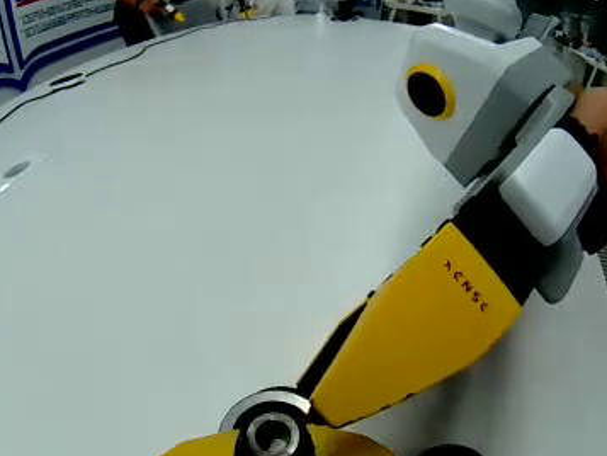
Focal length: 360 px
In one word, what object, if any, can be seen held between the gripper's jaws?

Nothing

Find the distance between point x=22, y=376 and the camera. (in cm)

14.0 cm

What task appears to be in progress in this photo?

No specific task can be determined from this photo.

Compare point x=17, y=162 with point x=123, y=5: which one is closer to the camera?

point x=17, y=162

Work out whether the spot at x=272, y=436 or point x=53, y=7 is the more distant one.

point x=53, y=7

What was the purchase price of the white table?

Cannot be determined from the photo.

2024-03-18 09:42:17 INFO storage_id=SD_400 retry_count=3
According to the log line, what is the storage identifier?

The storage identifier is SD_400.

